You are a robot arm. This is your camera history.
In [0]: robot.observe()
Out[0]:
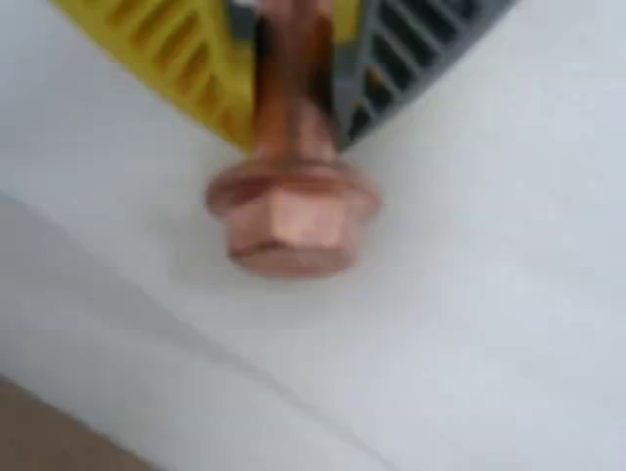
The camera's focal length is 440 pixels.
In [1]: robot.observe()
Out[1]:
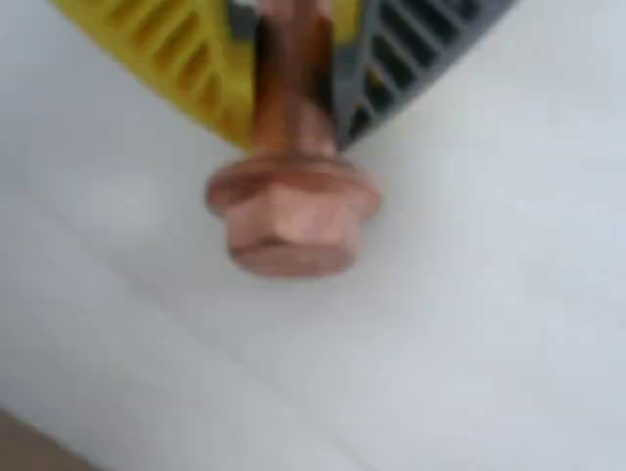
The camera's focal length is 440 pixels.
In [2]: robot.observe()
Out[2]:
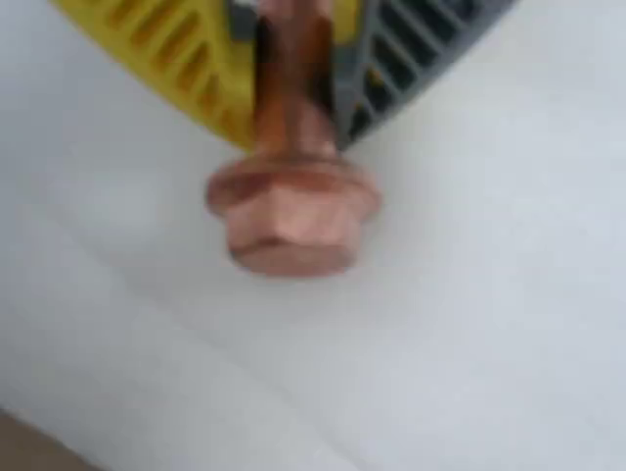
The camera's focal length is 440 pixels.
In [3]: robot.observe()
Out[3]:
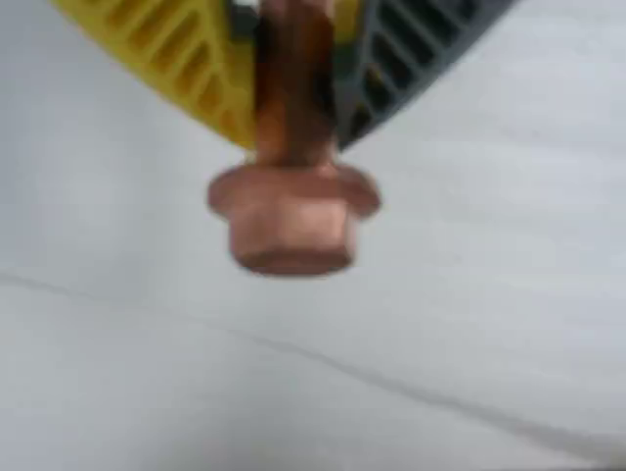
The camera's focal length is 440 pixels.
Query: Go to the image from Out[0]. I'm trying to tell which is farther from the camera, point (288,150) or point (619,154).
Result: point (619,154)
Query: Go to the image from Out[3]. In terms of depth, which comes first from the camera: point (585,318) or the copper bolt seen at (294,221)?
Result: copper bolt seen at (294,221)
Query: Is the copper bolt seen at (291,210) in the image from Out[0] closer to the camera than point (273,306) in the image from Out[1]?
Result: Yes.
